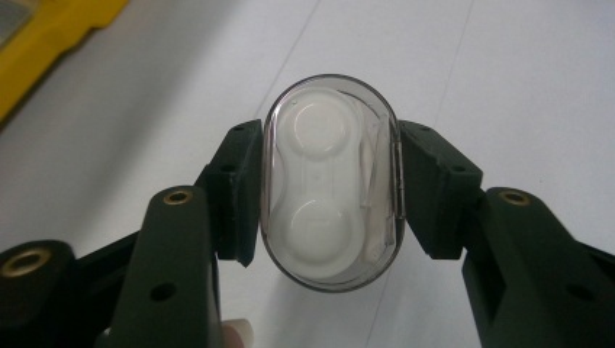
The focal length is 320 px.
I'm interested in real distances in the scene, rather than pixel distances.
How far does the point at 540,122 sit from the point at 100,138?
0.238 metres

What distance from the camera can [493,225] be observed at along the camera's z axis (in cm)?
7.0

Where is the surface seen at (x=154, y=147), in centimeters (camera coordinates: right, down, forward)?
(-8.2, -1.4, 16.8)

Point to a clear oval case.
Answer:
(329, 180)

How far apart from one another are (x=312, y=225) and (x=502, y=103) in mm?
150

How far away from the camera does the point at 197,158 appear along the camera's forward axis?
16.5 cm

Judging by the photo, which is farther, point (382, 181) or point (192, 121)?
point (192, 121)

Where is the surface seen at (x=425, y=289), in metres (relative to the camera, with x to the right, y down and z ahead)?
(0.052, 0.051, 0.138)

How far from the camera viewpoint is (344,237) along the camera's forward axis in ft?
0.268

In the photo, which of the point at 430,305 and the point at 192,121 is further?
the point at 192,121

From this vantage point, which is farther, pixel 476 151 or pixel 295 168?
pixel 476 151

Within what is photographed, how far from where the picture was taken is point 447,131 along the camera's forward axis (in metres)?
0.167

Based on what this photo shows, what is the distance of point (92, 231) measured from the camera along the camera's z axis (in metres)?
0.152

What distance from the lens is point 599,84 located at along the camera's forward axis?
0.575 feet

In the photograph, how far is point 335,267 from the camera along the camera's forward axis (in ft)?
0.265

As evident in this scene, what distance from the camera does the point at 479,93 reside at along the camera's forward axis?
0.176 metres

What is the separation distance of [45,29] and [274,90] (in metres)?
0.129

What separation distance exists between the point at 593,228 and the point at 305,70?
16.5cm
